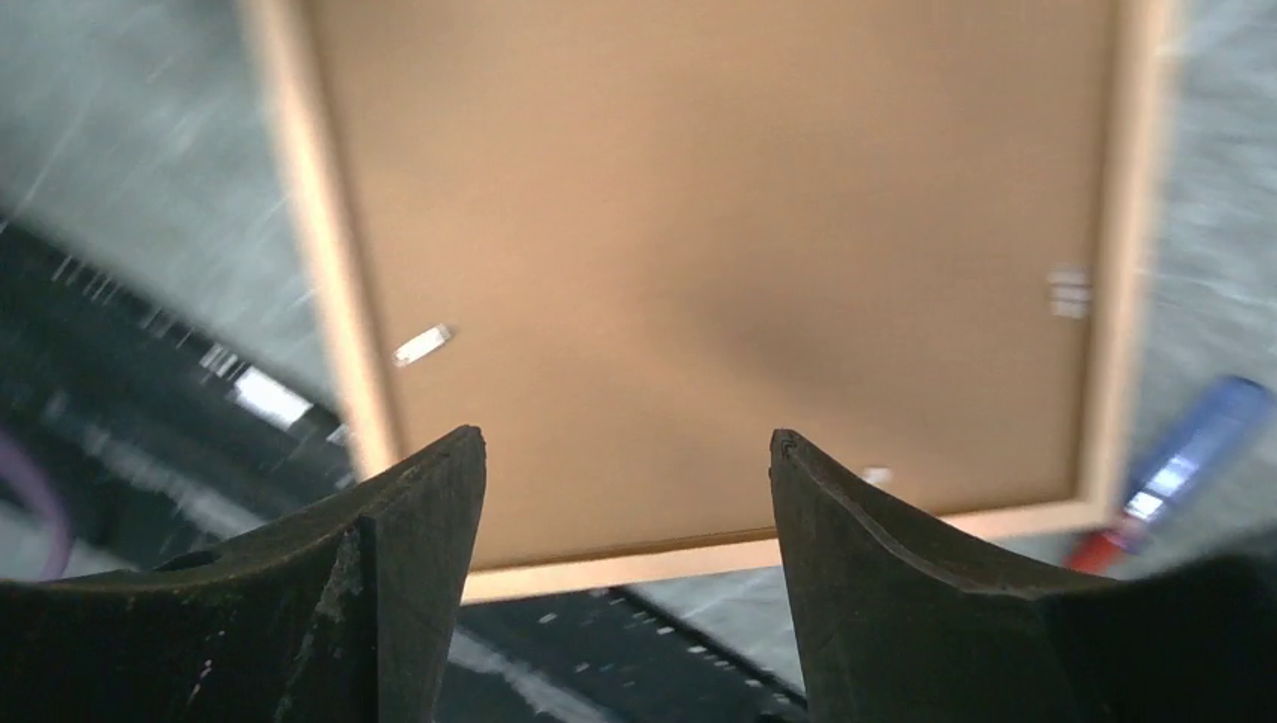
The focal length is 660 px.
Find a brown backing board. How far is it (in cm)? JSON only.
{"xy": [729, 210], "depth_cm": 27.2}
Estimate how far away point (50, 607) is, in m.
0.044
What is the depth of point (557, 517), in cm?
30.9
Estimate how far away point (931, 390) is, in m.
0.300
